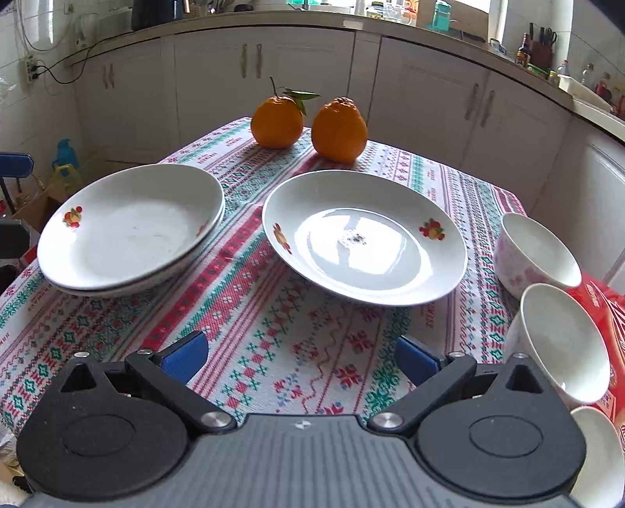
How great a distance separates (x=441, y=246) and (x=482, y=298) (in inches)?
2.45

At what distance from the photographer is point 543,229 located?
0.801 ft

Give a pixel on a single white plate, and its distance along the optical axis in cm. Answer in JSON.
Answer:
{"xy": [363, 238], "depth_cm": 27.0}

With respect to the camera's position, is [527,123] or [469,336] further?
[527,123]

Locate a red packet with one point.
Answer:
(602, 305)

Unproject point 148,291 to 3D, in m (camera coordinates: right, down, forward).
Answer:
(-0.120, 0.018, 0.204)

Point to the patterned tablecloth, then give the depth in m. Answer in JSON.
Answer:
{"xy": [250, 324], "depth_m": 0.194}

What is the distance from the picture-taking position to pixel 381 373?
175mm

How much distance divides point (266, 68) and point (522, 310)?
1.091 metres

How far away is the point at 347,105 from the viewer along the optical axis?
1.117ft

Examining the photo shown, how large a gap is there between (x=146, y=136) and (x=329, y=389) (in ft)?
4.974

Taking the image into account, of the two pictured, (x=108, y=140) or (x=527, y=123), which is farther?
(x=108, y=140)

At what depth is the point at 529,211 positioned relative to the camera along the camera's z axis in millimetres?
906

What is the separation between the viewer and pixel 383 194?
0.298m

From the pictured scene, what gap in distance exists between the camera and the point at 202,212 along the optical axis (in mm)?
252

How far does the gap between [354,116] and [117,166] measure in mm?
1602

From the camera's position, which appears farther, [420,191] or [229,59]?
[229,59]

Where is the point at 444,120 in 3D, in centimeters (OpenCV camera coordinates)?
(49.3, -51.2, 82.9)

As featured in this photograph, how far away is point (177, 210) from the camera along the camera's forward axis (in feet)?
0.868

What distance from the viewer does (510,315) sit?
0.702 ft
